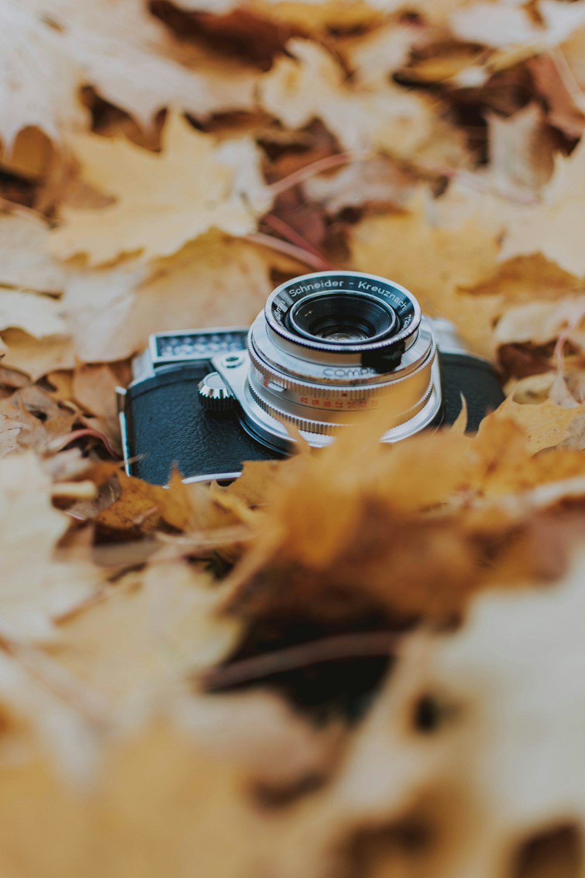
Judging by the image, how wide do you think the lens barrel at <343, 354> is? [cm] 5.7
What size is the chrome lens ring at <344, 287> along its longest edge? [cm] 4.9
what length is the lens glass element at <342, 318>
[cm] 3.5
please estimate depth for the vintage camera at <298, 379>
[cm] 36.3
